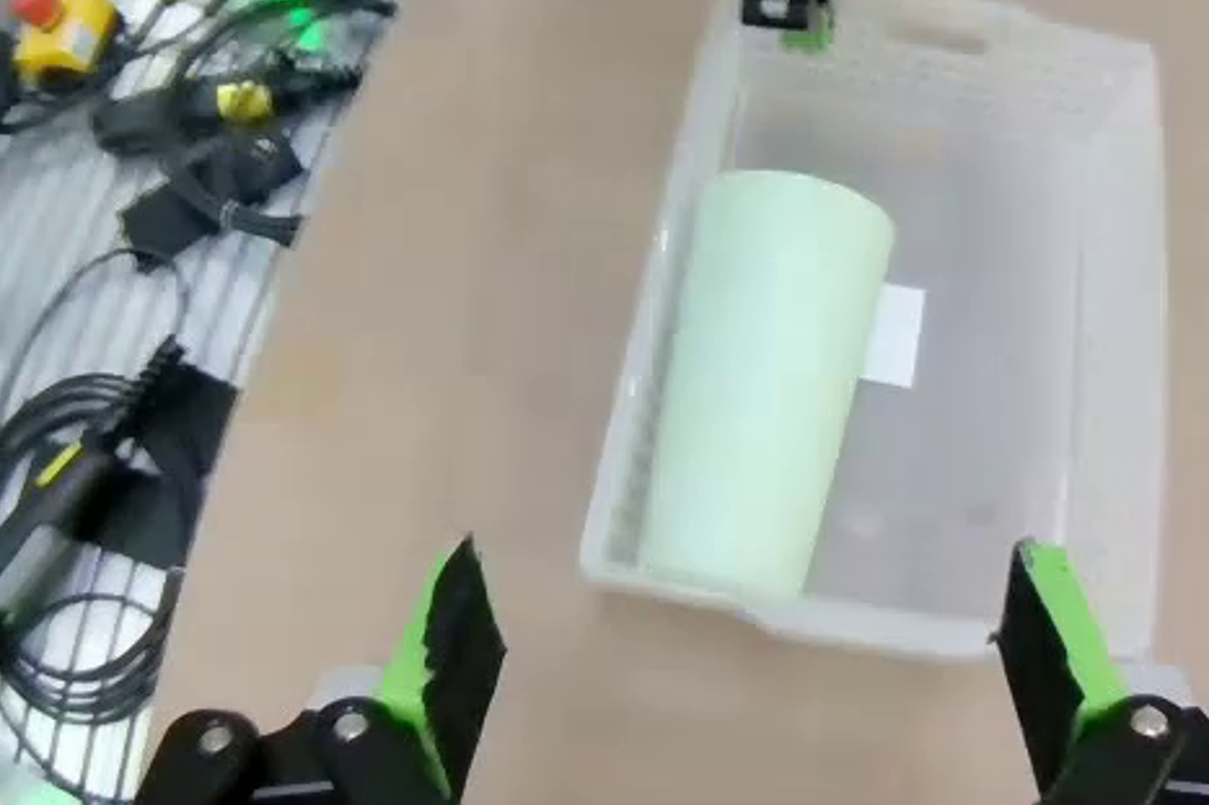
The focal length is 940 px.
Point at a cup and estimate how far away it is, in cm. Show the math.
Position in the image: (765, 381)
Opposite edges: (719, 583), (806, 175)
Span in the image = sqrt((806 - 719)^2 + (583 - 175)^2) = 417 px
Actual span: about 15.4 cm
Distance from the camera = focal length * actual span / span in the image = 940 * 15.4 / 417 = 34.7 cm
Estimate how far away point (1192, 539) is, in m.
0.395
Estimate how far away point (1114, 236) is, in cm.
42.7
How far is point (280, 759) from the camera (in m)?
0.089
